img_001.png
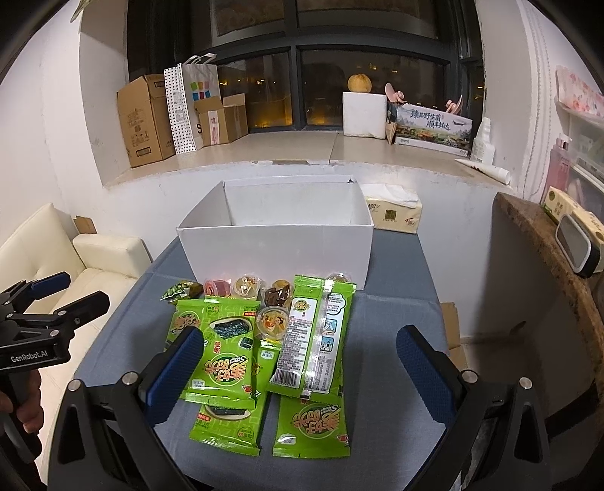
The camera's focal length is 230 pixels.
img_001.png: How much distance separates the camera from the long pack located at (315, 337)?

25.0 cm

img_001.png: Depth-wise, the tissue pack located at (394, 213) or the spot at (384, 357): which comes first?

the spot at (384, 357)

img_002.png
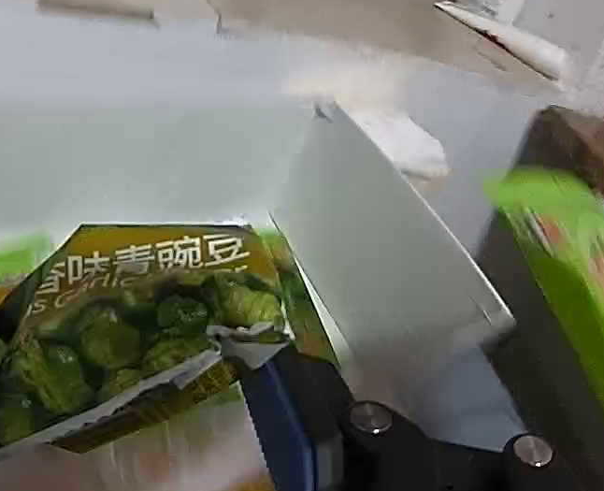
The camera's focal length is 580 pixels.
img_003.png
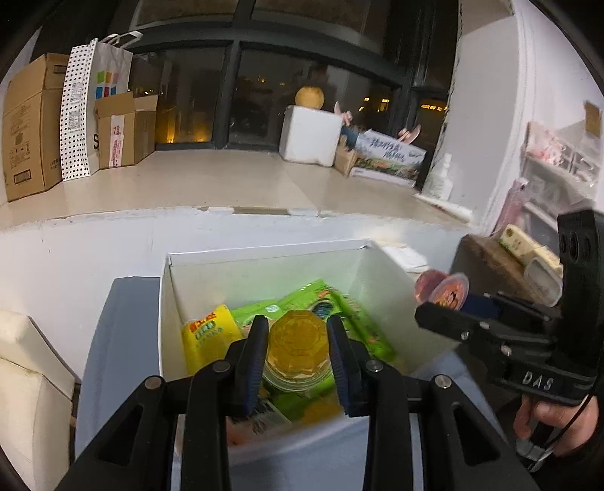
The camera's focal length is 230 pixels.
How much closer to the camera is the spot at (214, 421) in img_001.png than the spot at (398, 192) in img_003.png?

45.0 cm

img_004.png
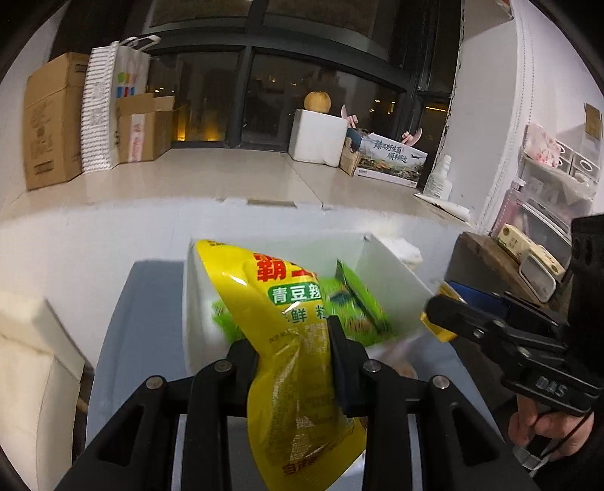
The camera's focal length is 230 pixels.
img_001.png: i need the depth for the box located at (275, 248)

32.0 cm

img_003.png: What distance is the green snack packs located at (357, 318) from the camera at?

31.3 cm

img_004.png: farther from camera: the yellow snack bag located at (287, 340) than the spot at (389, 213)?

nope

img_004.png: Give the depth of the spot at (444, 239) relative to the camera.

56.9 cm

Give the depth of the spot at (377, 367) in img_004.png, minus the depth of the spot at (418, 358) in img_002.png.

-28.1 cm

